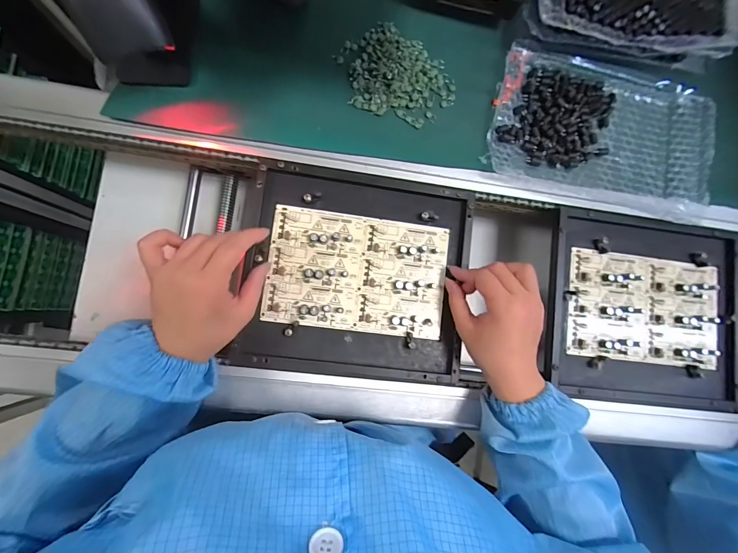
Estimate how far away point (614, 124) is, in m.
0.432
